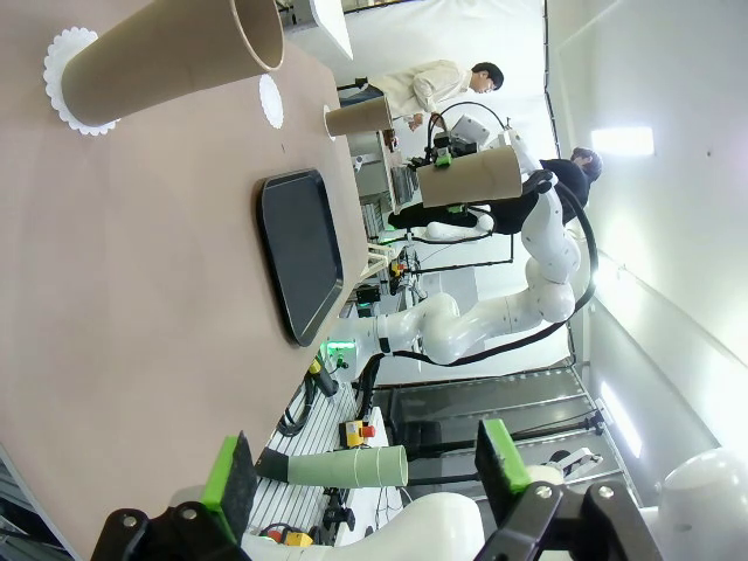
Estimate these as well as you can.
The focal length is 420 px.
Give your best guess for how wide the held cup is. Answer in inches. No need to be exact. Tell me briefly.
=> The held cup: about 3 in.
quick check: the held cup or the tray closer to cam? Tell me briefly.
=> That would be the held cup.
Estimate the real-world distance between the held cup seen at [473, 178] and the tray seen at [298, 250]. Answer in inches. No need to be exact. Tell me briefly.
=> That's roughly 13 in.
